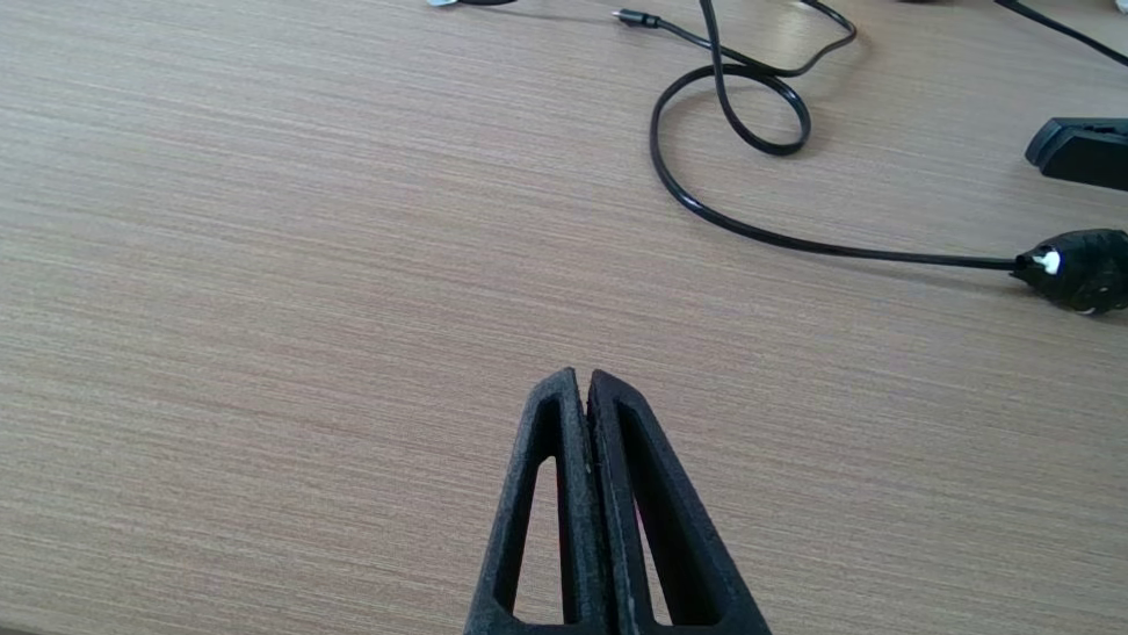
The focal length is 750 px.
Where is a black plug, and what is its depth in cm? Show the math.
Pixel: (1085, 269)
Edge pixels: (1076, 231), (1097, 314)
Apparent size = sqrt((1097 - 1076)^2 + (314 - 231)^2) = 86 px
Actual size ≈ 3.5 cm
Depth = focal length * actual size / apparent size = 750 * 3.5 / 86 = 30.5 cm
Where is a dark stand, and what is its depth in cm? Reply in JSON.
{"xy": [1108, 157], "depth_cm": 34.7}
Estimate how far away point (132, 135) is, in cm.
30.9
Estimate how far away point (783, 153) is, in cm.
34.5
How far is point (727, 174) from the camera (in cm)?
33.4
